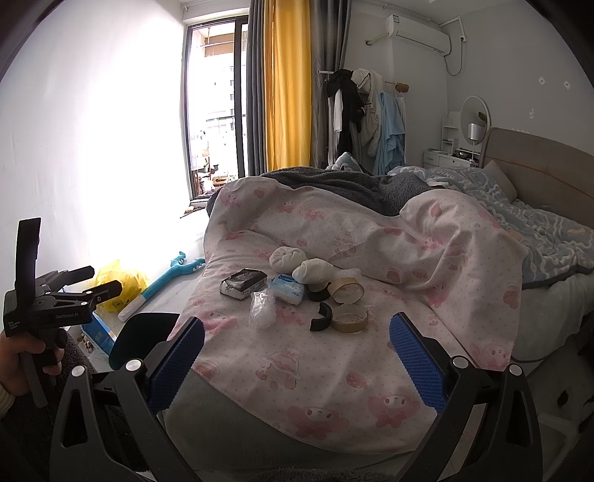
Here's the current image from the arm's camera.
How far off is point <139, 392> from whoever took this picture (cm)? 4.9
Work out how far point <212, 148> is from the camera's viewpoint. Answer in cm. 292.2
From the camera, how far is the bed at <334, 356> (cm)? 26.4
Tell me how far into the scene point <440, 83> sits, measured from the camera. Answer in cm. 173.1
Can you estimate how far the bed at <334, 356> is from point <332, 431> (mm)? 99
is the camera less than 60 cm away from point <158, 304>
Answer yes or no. No
